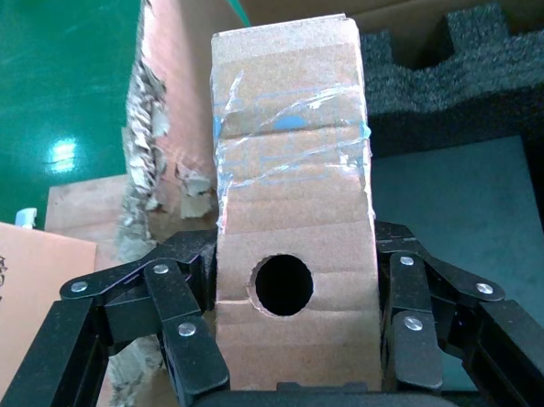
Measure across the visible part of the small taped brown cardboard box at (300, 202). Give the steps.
Actual size ≈ 5.0 cm
Edge pixels: (220, 205), (370, 201)
Size in pixels = √((370 − 220)² + (205 − 201)²) = 150 px
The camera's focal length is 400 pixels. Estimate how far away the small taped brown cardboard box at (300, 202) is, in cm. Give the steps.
Distance = focal length × actual size ÷ size in pixels = 400 × 5.0 ÷ 150 = 13.3 cm
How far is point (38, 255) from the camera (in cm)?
76.7
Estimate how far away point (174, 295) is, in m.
0.105
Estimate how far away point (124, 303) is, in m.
0.110
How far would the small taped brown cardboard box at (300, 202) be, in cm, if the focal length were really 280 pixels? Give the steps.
Distance = focal length × actual size ÷ size in pixels = 280 × 5.0 ÷ 150 = 9.3 cm
